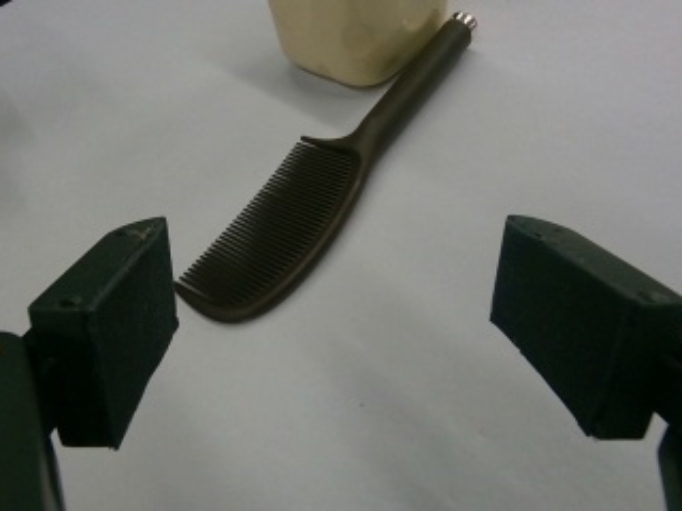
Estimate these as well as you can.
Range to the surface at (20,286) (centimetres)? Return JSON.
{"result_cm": 22.0}
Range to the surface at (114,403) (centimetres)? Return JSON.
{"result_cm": 7.2}
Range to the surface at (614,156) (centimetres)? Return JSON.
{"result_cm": 22.0}
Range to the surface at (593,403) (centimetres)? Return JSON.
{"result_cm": 8.2}
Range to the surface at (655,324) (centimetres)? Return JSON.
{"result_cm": 7.5}
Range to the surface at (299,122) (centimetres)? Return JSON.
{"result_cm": 26.3}
